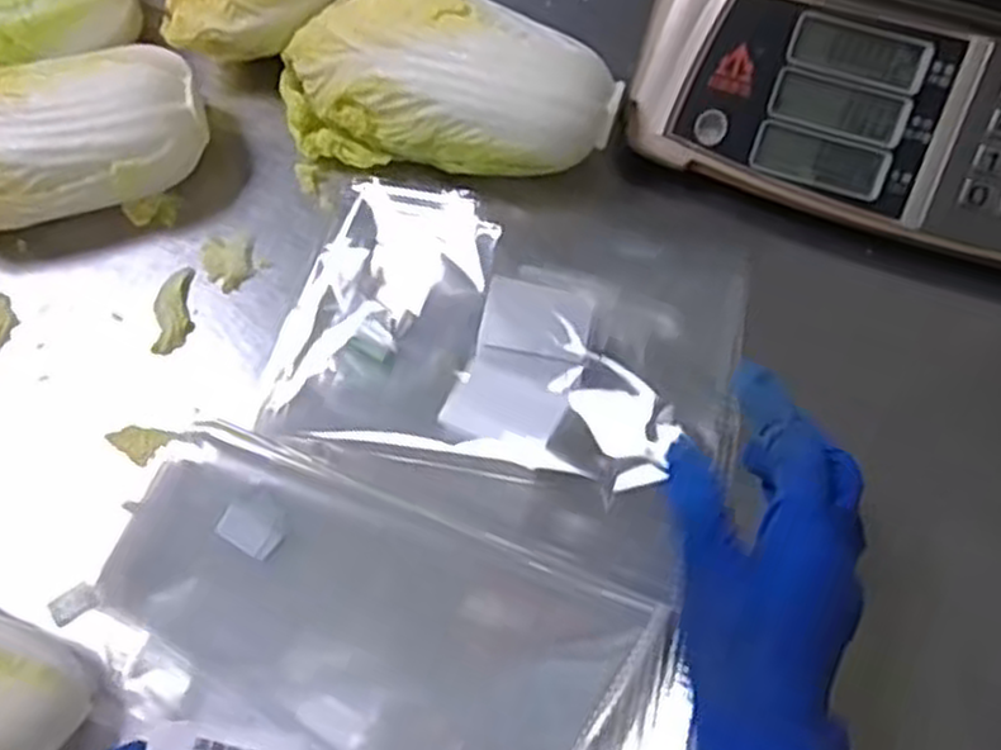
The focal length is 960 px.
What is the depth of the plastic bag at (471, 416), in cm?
53.4
